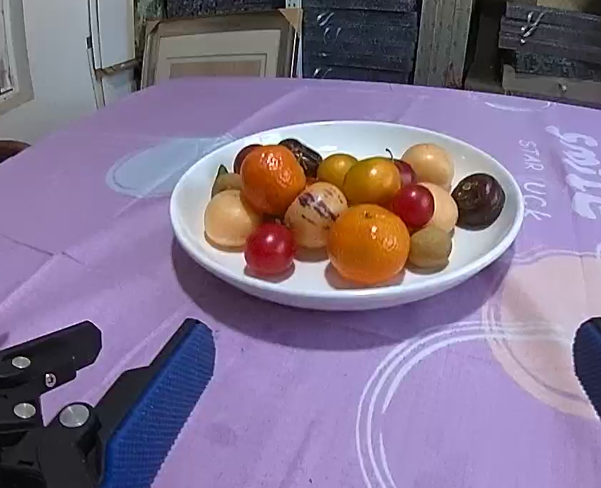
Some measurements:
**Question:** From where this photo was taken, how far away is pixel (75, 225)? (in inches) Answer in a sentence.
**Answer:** From the lens, pixel (75, 225) is about 14.2 inches away.

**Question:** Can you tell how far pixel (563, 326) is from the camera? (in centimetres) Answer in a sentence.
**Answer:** Seen from the camera, pixel (563, 326) lies at a depth of 22.0 centimetres.

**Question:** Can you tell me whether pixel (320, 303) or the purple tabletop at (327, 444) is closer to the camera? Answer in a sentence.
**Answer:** Of the two, pixel (320, 303) and the purple tabletop at (327, 444), the one nearest the camera is the purple tabletop at (327, 444).

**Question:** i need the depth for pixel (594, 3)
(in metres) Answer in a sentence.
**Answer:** In this image, the depth of pixel (594, 3) is roughly 1.007 metres.

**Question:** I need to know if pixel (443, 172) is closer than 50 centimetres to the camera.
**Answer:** yes

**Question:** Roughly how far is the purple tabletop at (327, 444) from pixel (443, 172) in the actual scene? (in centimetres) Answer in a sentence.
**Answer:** The direct distance between the purple tabletop at (327, 444) and pixel (443, 172) works out to 23.1 centimetres.

